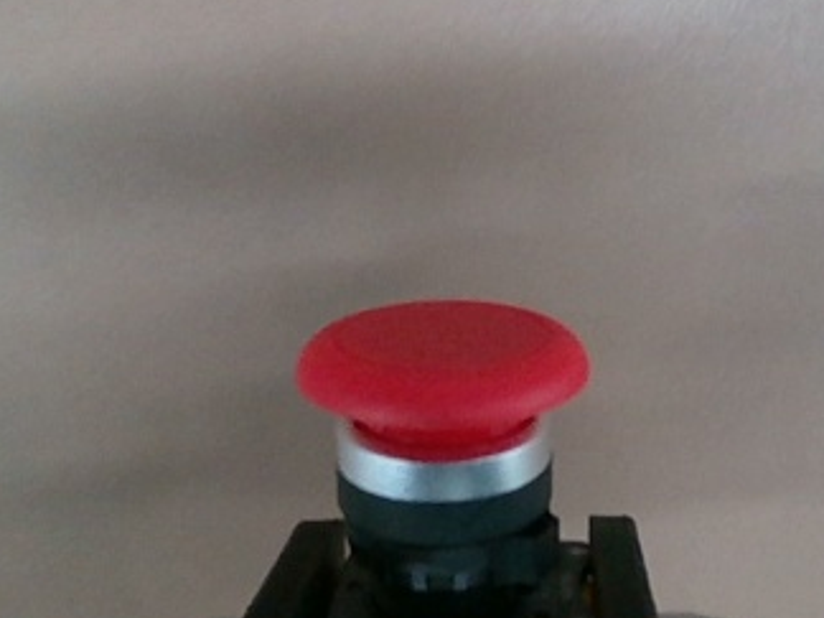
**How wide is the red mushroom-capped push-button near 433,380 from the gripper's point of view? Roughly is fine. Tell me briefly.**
Looks like 37mm.

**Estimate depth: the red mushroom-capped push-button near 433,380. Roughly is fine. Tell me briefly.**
The depth is 123mm.

